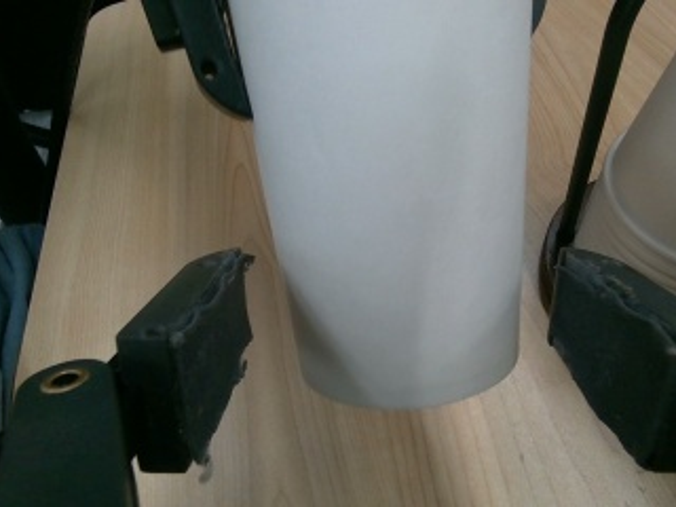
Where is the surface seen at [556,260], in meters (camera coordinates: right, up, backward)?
(0.098, -0.003, -0.201)

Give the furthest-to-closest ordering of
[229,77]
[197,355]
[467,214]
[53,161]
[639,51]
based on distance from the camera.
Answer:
[53,161], [639,51], [229,77], [467,214], [197,355]

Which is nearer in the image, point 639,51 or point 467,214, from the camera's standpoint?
point 467,214

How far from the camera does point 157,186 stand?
0.292 metres

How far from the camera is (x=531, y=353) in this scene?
7.47 inches

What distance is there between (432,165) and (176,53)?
0.349 m

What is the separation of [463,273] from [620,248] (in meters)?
0.095

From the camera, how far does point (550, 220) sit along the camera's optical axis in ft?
0.733

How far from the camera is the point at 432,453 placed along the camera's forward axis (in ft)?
0.580

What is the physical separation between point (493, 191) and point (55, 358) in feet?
0.768

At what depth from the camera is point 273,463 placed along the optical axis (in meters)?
0.187

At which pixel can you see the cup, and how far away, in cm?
(398, 191), 9.1 cm

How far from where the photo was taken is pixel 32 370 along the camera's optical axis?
9.26 inches

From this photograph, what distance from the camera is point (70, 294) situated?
25.7cm

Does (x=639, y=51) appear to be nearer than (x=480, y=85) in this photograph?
No

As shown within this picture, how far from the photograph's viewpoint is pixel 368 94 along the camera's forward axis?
85mm

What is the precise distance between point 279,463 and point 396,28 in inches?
6.58

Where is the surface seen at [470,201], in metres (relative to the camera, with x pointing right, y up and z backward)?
(0.027, 0.011, -0.093)
